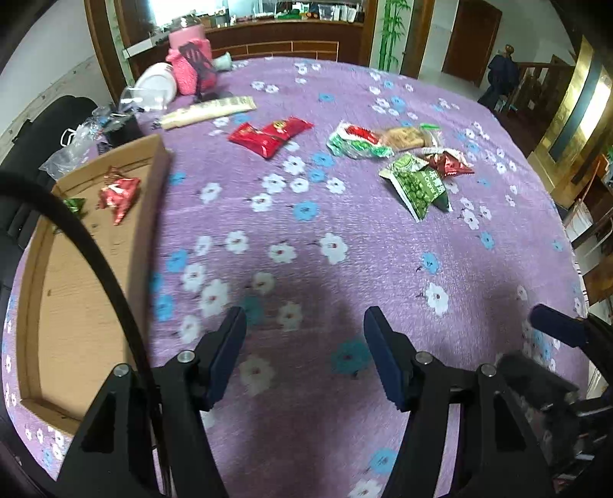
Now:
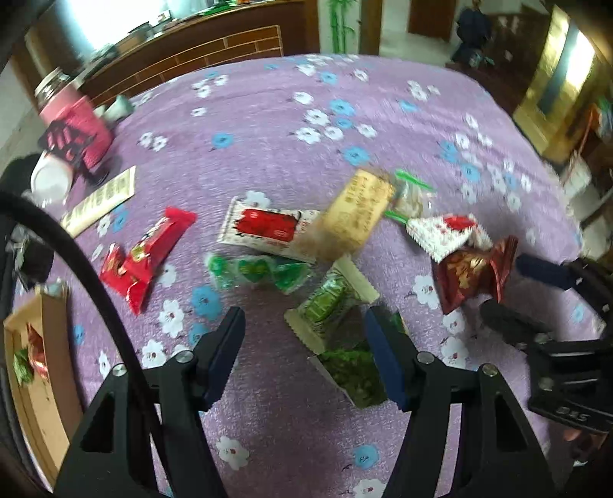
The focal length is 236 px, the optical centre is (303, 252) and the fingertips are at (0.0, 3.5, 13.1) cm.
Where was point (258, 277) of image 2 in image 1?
[363, 149]
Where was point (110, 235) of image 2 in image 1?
[231, 125]
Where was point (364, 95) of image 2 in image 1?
[411, 98]
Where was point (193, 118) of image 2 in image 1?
[297, 83]
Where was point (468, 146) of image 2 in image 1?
[473, 137]
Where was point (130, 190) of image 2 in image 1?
[253, 105]
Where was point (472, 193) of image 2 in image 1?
[474, 157]
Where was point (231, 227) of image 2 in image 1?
[341, 131]
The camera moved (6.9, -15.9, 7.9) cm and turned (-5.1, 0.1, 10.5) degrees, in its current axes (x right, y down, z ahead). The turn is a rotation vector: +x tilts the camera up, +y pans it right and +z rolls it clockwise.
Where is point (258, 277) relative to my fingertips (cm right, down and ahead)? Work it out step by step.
In image 1: (363, 149)
Lens distortion: too large to triangulate
Depth ≈ 14.4 cm
Right of the camera = (x − centre x) × depth / focal length = (258 − 303) × 14.4 / 236 = -2.7 cm
Down from the camera = (y − centre y) × depth / focal length = (277 − 252) × 14.4 / 236 = 1.5 cm
Offset = (right, down, depth) − fingertips = (-2.7, 1.5, 14.4) − (0.0, 3.5, 13.1) = (-2.7, -2.0, 1.3) cm
If I closed now, would that point be between the fingertips? no
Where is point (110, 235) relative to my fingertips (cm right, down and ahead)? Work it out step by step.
In image 1: (231, 125)
Lens distortion: too large to triangulate
Depth ≈ 18.1 cm
Right of the camera ≈ -19.7 cm
Down from the camera ≈ -1.8 cm
Offset = (right, down, depth) − fingertips = (-19.7, -1.8, 18.1) − (0.0, 3.5, 13.1) = (-19.7, -5.3, 5.0) cm
If I closed now, would that point be between the fingertips? no
